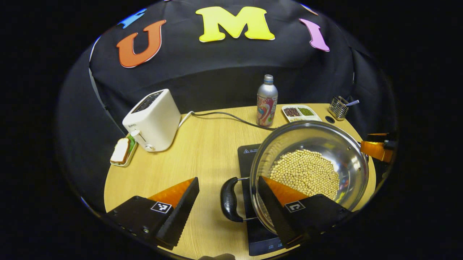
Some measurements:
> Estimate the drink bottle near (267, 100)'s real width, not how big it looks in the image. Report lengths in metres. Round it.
It's about 0.07 m across.
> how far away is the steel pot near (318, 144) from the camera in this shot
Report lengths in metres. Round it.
Depth: 0.23 m.
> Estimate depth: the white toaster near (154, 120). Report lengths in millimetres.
Around 282 mm.
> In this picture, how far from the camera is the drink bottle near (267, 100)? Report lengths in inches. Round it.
Its depth is about 13 in.
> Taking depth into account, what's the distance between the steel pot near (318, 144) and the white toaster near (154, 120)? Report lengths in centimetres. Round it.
About 45 cm.
